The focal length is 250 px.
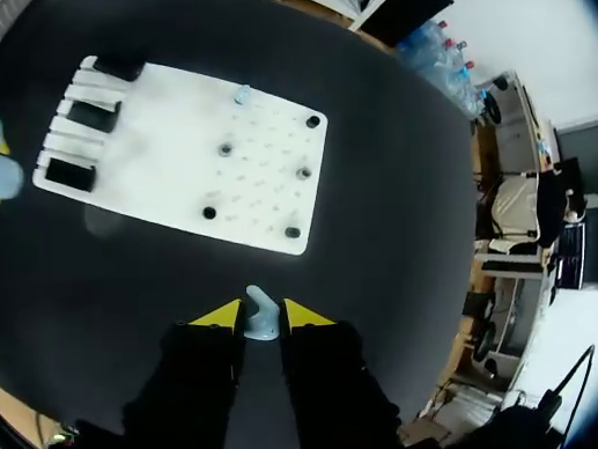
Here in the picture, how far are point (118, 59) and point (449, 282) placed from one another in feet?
1.818

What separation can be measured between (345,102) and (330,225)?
0.156 meters

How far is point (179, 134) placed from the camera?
0.196m

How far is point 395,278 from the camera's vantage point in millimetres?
306

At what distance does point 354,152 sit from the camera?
0.281 meters

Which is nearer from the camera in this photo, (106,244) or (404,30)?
(106,244)

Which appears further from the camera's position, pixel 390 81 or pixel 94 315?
pixel 390 81

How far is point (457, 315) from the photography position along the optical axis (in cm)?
38.5

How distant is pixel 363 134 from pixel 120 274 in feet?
1.029

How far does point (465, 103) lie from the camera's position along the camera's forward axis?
1.169 m

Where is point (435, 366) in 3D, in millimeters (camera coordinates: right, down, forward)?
(275, 276, 365)

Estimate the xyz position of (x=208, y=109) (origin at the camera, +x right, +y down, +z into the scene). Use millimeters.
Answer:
(-85, -112, 207)

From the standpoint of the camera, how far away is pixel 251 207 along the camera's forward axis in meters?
0.224

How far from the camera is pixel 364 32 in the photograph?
51.62 inches

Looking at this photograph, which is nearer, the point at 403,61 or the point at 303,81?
the point at 303,81

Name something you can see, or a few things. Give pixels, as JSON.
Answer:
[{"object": "small light blue earbud", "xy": [258, 316]}]

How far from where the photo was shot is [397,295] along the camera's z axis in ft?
1.011

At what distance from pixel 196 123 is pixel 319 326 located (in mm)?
206
